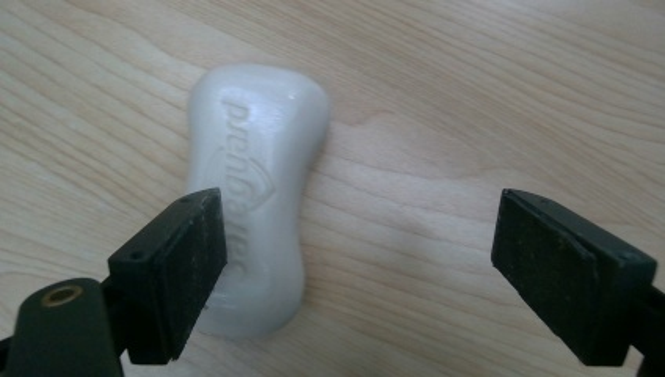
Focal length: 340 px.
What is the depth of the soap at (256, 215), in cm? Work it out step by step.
Real size ≈ 9.1 cm
Edge pixels: (254, 335), (259, 65)
Size in pixels = sqrt((259 - 254)^2 + (335 - 65)^2) = 270 px
Depth = focal length * real size / size in pixels = 340 * 9.1 / 270 = 11.5 cm
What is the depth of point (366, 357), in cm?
12.7
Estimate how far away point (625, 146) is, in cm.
14.3
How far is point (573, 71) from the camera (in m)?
0.148
